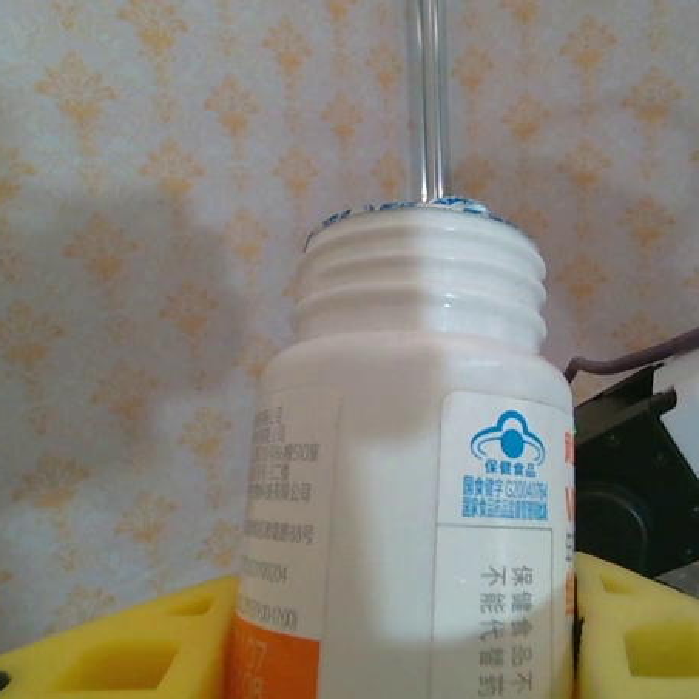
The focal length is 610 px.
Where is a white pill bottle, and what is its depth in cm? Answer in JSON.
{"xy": [406, 605], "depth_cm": 6.3}
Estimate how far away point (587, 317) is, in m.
0.700
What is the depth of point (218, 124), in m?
0.567
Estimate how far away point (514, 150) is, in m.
0.712
